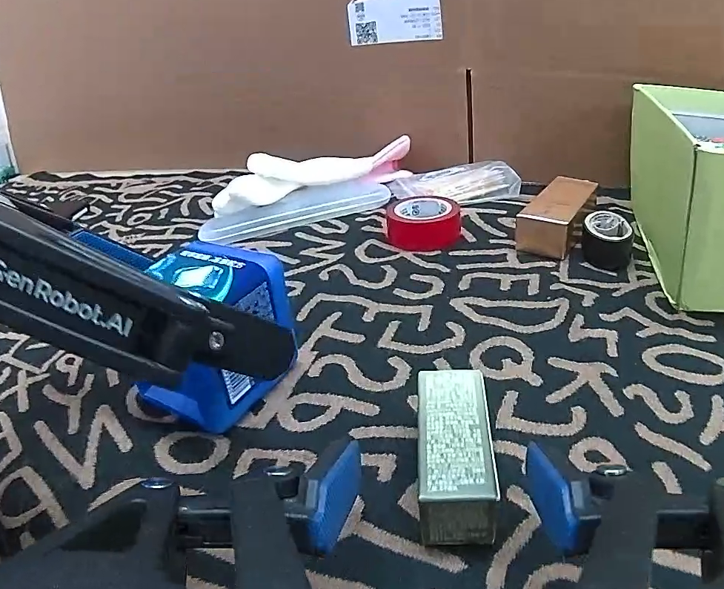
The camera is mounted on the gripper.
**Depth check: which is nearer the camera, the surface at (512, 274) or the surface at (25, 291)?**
The surface at (25, 291).

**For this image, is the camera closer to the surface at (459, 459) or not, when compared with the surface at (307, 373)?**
Yes.

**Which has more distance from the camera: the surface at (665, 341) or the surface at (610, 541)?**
The surface at (665, 341).

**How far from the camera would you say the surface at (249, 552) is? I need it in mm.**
69 millimetres.

